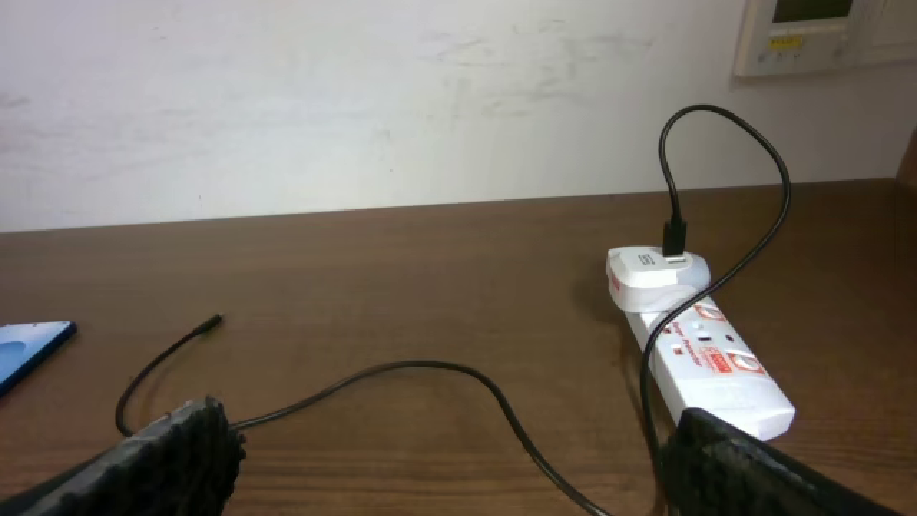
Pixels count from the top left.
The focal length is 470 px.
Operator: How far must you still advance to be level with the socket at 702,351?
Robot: 0.19 m
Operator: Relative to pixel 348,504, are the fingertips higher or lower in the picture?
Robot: higher
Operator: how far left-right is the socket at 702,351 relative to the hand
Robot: 0.17 m right
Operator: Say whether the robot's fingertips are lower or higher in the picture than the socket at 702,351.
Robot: lower
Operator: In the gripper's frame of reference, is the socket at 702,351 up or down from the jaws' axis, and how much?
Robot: 0.12 m down
